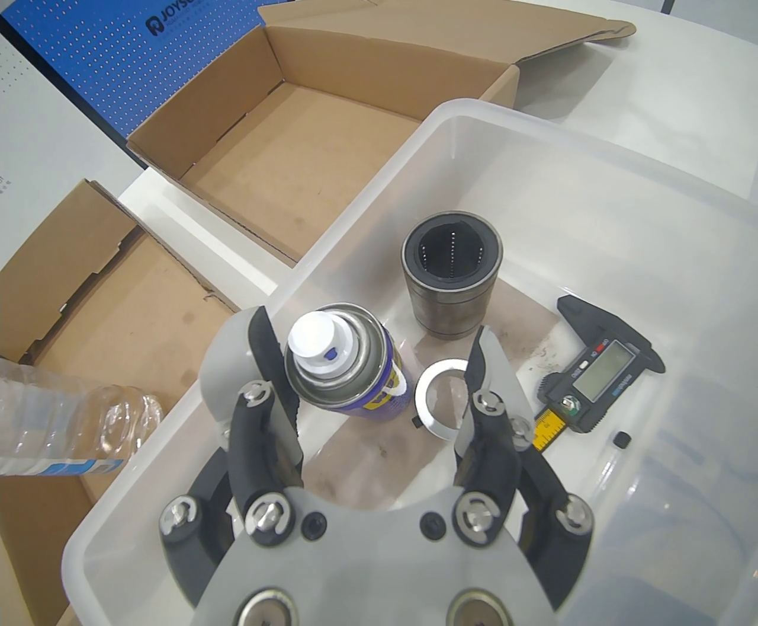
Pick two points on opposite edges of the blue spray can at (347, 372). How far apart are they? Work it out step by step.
Actual size ≈ 4.2 cm
Opposite edges: (341, 413), (358, 305)
Size in the image = sqrt((358 - 341)^2 + (413 - 305)^2) = 109 px
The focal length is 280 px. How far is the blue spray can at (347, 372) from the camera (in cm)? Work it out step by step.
Depth = focal length * actual size / size in the image = 280 * 4.2 / 109 = 10.8 cm
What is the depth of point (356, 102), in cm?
31.6
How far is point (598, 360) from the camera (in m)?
0.161
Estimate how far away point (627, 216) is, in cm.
13.2
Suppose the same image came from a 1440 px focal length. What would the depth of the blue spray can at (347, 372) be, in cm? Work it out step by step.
Depth = focal length * actual size / size in the image = 1440 * 4.2 / 109 = 55.5 cm
